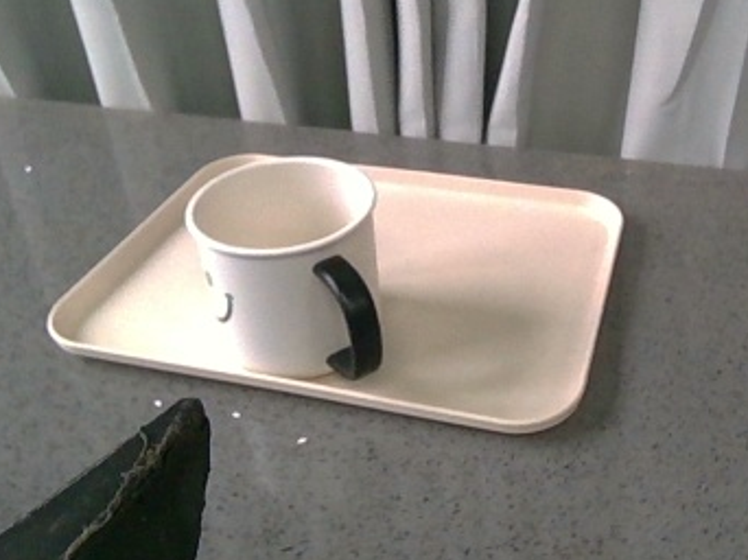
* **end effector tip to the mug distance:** 41.4 cm
